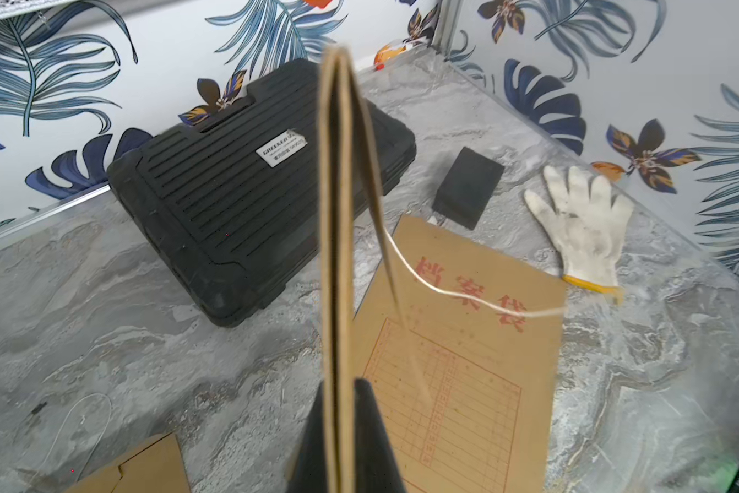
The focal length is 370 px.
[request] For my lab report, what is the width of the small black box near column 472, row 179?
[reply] 6.9 cm
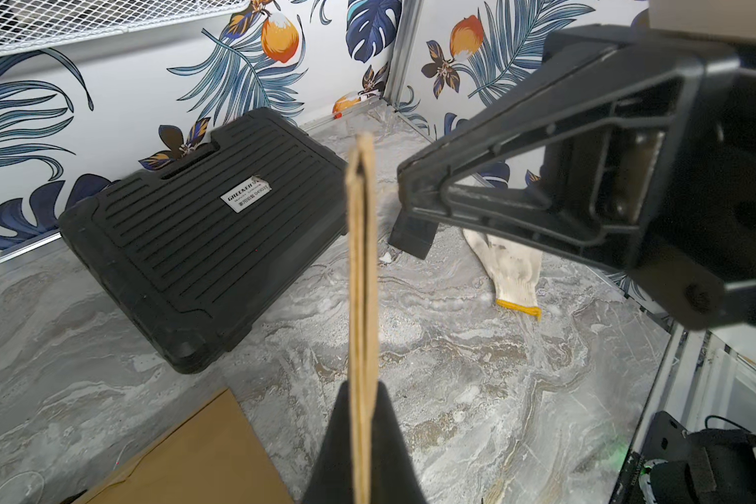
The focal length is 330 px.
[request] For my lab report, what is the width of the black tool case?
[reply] 35.5 cm
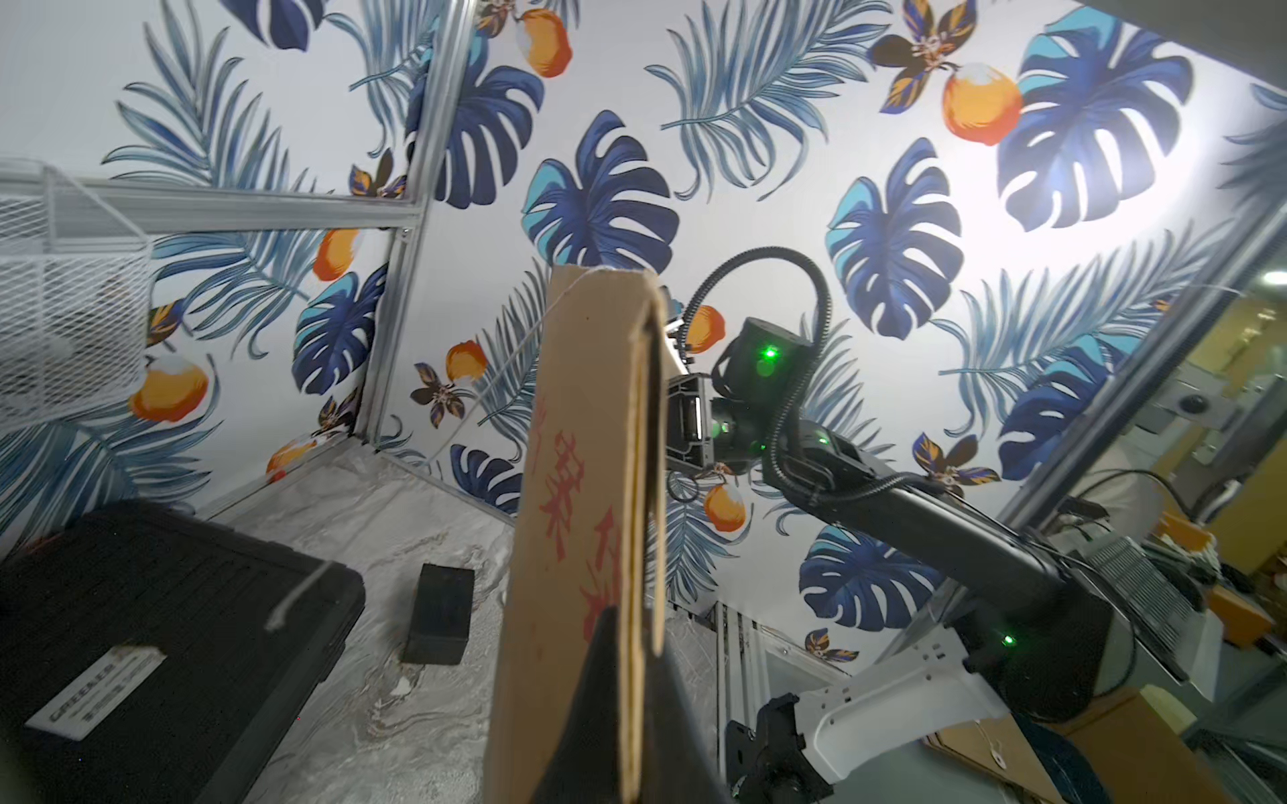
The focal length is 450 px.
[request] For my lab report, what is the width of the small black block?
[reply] 6.9 cm
